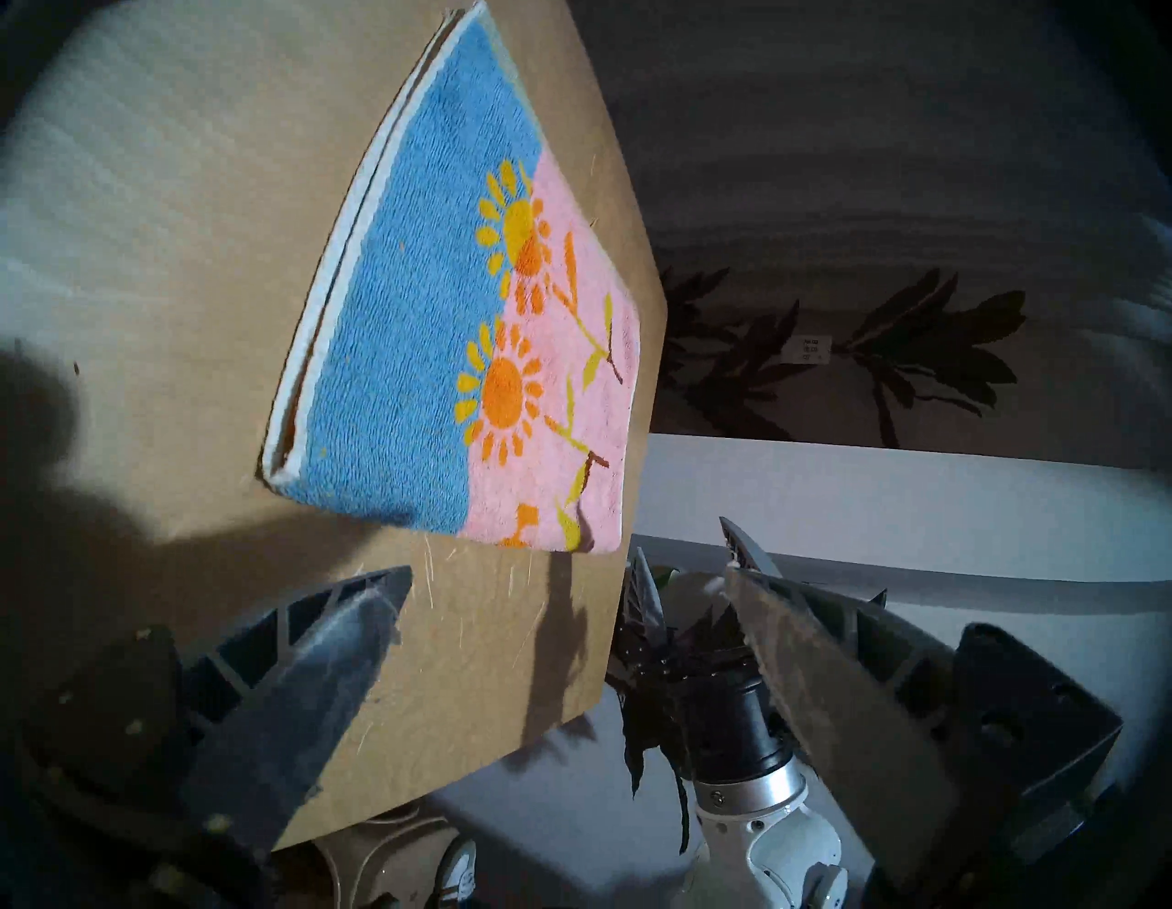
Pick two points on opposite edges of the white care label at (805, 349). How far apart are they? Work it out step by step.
Real size ≈ 12.6 cm
Edges: (782, 349), (830, 350)
Apparent size = √((830 − 782)² + (350 − 349)²) = 48 px
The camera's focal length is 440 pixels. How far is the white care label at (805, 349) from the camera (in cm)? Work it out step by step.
Depth = focal length × real size / apparent size = 440 × 12.6 / 48 = 115.5 cm
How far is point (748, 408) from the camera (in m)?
1.249
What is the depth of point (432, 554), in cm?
24.3
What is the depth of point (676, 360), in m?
1.298
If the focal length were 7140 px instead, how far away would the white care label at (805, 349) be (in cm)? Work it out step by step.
Depth = focal length × real size / apparent size = 7140 × 12.6 / 48 = 1874.2 cm
